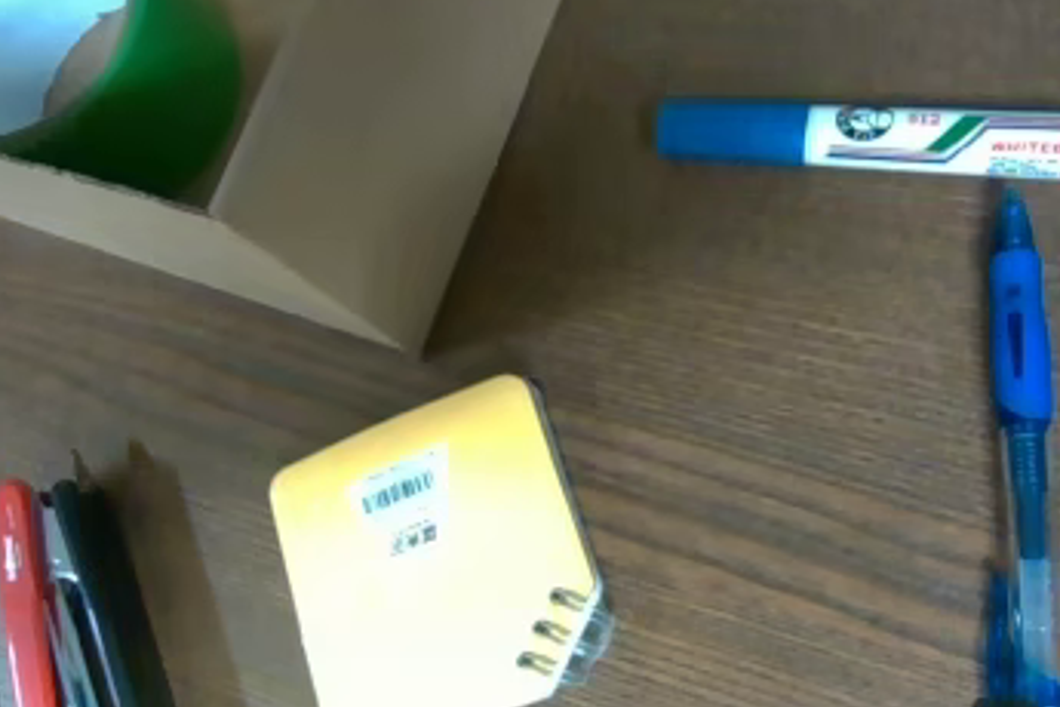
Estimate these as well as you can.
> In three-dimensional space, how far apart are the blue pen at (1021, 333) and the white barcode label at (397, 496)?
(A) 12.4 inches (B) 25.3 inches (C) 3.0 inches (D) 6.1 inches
D
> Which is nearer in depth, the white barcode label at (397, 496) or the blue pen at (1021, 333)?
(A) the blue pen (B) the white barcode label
A
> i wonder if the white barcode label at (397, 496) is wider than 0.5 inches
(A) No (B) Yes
B
